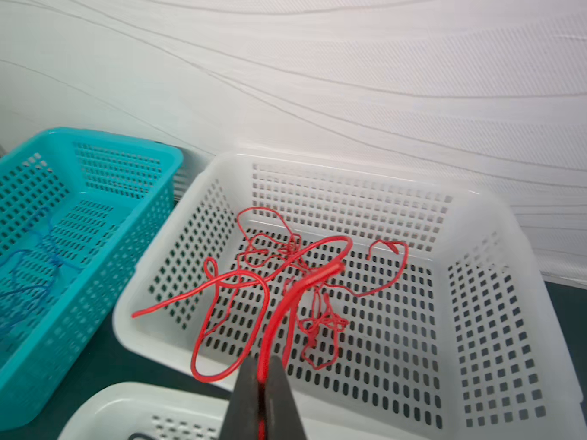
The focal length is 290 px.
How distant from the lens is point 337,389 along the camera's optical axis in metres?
0.31

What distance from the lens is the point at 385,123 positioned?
33.0cm

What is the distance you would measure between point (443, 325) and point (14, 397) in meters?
0.42

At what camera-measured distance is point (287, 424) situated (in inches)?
2.71

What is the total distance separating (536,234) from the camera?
388mm

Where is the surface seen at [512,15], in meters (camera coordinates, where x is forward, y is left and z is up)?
(0.246, -0.172, 0.153)

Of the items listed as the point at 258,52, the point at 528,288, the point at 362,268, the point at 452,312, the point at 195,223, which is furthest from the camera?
the point at 362,268

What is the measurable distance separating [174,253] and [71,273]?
0.652ft

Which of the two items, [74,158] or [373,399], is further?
[74,158]

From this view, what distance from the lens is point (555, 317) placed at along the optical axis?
0.832 ft

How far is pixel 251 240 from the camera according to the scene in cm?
41.7

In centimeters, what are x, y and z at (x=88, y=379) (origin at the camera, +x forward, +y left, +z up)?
(29.9, 22.3, -16.2)

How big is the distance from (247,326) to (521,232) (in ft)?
0.97

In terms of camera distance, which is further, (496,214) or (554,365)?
(496,214)

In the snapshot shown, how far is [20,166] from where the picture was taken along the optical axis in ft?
1.25

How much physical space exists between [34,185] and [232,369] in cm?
42.9

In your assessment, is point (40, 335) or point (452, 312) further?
point (452, 312)

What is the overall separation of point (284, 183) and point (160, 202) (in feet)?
0.56

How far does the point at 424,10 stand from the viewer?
0.832 ft

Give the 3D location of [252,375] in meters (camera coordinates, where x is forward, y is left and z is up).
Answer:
(0.084, 0.012, -0.041)

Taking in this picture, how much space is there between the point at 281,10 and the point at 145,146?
253 millimetres

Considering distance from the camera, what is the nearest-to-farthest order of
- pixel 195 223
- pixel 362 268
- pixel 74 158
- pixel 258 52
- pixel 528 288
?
pixel 528 288 < pixel 258 52 < pixel 195 223 < pixel 362 268 < pixel 74 158

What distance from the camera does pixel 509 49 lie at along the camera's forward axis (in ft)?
0.86
